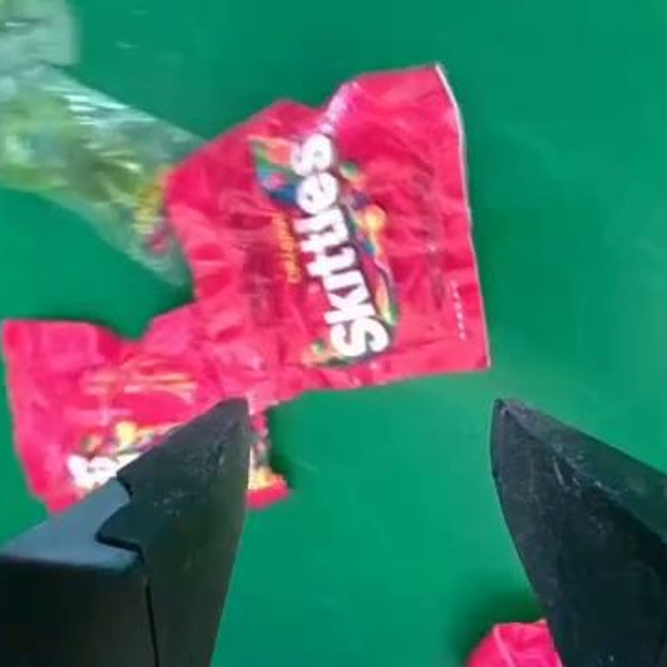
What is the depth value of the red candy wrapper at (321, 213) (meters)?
About 0.153 m from the camera.

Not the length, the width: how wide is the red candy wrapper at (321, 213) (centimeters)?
The red candy wrapper at (321, 213): about 7.3 cm.

